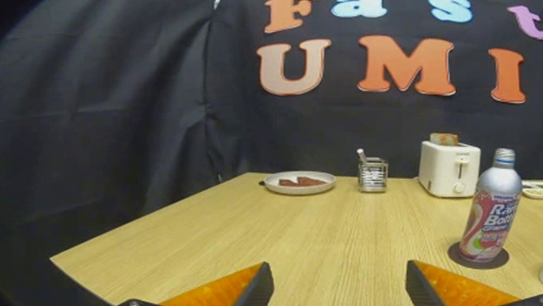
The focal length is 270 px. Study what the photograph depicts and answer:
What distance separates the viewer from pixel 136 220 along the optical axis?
1.274ft

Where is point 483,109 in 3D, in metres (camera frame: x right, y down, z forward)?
(0.593, -0.184, 0.544)

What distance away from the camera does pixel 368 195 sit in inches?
19.76

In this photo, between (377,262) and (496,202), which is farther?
(377,262)

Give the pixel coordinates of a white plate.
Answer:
(299, 182)

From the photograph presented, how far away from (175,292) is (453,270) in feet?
0.94

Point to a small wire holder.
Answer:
(373,174)

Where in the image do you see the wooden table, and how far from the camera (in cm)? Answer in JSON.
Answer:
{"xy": [324, 246], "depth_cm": 28.7}

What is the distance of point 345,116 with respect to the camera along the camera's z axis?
71.9 centimetres

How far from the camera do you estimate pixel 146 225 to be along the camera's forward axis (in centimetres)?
37.0

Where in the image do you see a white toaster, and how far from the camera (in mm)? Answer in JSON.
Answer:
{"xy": [449, 168], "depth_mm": 417}

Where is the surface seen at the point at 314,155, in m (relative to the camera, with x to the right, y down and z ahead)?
(0.129, 0.009, 0.770)

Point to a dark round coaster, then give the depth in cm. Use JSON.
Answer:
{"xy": [493, 264], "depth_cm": 16.6}

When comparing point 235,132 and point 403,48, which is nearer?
point 403,48

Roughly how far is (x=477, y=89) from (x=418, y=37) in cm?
27.8

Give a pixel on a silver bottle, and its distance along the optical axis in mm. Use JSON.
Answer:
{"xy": [493, 209], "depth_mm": 170}

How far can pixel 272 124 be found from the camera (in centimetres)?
81.2

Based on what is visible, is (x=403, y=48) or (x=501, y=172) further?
(x=403, y=48)

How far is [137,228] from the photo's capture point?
0.35m

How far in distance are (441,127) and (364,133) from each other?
0.752 feet

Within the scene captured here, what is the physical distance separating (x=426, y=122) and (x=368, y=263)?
22.87 inches

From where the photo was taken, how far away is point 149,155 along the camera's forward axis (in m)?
0.71

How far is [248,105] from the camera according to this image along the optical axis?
84.1cm
